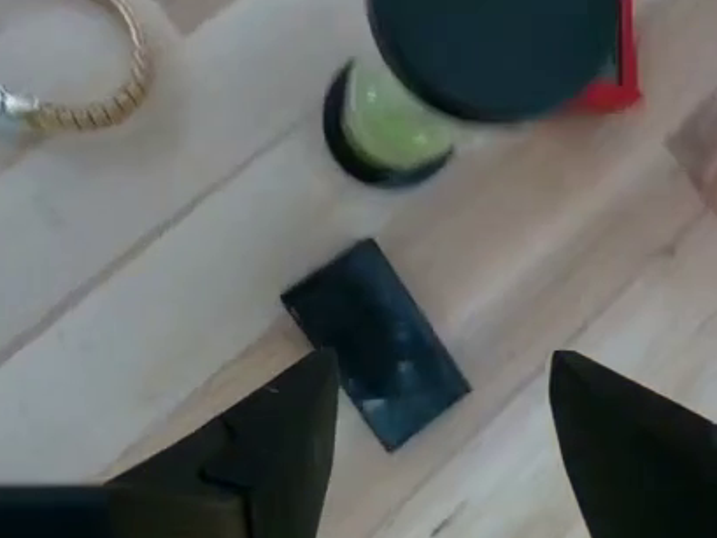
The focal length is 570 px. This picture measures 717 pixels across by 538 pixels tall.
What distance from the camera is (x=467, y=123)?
0.330ft

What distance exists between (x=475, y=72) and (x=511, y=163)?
4.38 inches

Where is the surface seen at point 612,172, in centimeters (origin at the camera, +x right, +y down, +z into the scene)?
(9.5, -3.6, 20.8)

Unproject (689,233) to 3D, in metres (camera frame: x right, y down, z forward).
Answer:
(0.129, -0.014, 0.213)

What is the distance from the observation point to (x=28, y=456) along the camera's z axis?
0.179 m

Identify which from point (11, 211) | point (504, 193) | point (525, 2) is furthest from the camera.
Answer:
point (504, 193)

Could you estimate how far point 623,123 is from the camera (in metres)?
0.208

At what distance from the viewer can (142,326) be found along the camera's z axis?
18.3 cm

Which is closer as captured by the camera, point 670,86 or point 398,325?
point 398,325

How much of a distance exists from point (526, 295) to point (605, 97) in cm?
7.4

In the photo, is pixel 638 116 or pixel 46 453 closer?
pixel 46 453

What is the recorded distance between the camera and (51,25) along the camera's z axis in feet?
0.586

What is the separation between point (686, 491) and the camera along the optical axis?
62mm

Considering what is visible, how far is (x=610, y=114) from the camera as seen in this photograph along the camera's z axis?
20.7 cm

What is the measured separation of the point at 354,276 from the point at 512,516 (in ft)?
0.348

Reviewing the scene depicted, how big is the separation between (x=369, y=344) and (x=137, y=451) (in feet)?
0.265

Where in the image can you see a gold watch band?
[23, 37]

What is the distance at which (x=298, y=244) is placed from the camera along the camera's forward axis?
0.625ft
